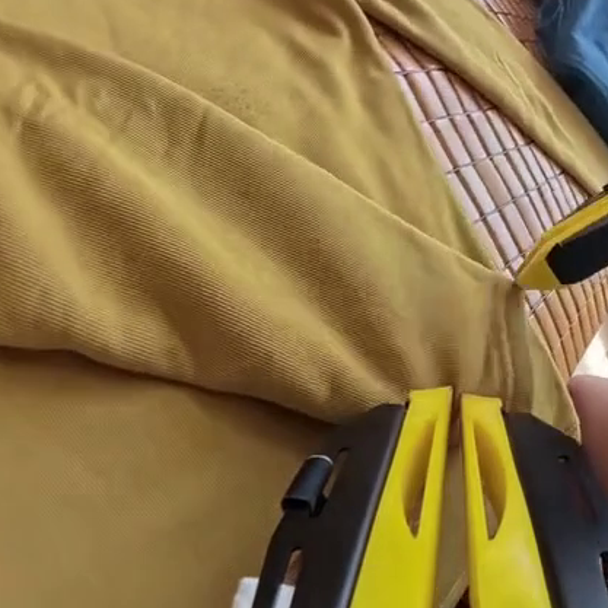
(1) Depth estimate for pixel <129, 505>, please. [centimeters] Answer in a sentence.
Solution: The estimated depth of pixel <129, 505> from the camera is 12.4 centimeters.
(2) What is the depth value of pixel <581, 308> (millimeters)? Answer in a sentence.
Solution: From the viewpoint of this photo, pixel <581, 308> is 267 millimeters away.
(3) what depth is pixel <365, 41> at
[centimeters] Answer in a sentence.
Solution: Pixel <365, 41> has a depth from the camera of 21.1 centimeters.
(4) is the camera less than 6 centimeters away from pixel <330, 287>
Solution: No.
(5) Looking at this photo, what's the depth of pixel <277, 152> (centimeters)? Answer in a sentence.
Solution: The z-distance from the camera to pixel <277, 152> is 15.8 centimeters.
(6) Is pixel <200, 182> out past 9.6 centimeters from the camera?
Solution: Yes.
